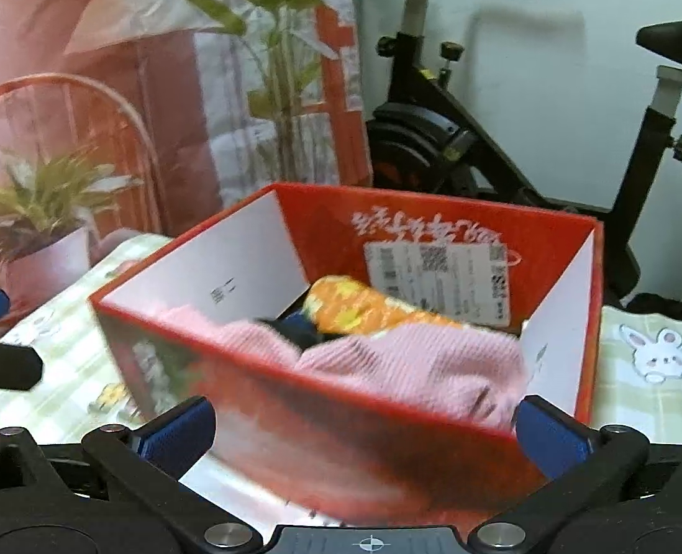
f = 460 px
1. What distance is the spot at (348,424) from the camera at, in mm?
Depth: 201 mm.
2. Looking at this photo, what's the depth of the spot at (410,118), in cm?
106.3 cm.
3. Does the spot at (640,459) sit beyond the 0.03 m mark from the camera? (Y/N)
Y
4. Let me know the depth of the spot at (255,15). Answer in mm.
Roughly 760 mm.
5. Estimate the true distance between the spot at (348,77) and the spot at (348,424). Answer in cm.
The distance is about 92.3 cm.
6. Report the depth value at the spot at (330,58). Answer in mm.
918 mm or so.
